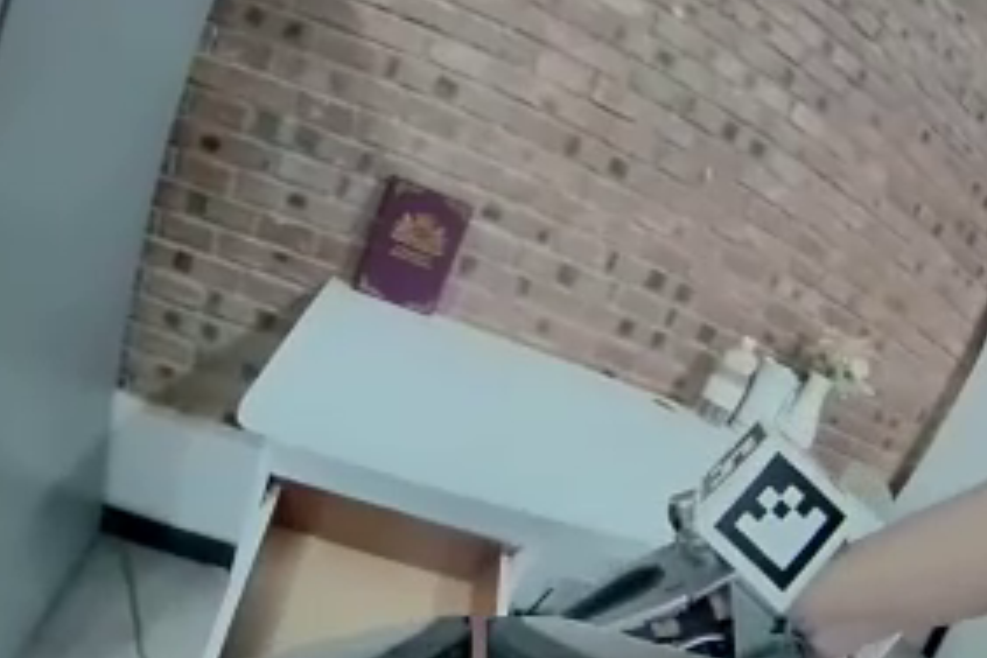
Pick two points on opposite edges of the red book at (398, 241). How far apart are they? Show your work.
True size ≈ 16.4 cm
Endpoints: (368, 231), (454, 260)
Size in pixels = √((454 − 368)² + (260 − 231)²) = 91 px
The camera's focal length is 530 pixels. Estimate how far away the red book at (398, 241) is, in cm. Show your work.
Depth = focal length × true size ÷ size in pixels = 530 × 16.4 ÷ 91 = 95.5 cm
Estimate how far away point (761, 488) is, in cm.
24.7
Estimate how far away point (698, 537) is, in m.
0.278
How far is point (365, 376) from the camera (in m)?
0.639
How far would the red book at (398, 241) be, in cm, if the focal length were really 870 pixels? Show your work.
Depth = focal length × true size ÷ size in pixels = 870 × 16.4 ÷ 91 = 156.8 cm
